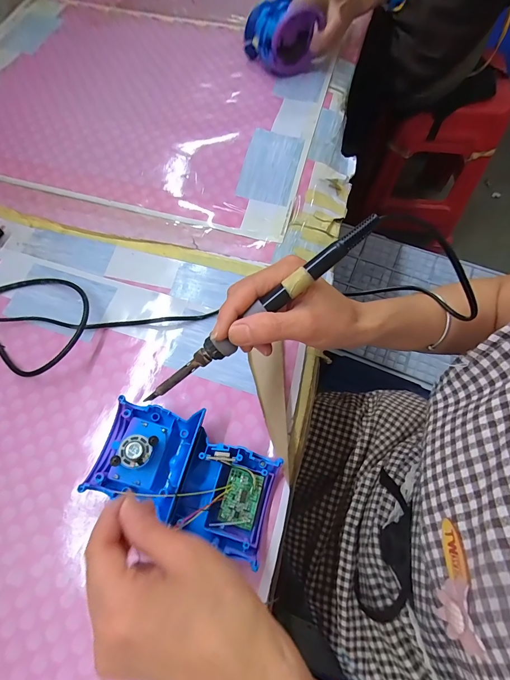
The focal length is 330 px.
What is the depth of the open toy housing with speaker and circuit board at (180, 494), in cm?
28.2
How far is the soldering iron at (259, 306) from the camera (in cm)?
23.4
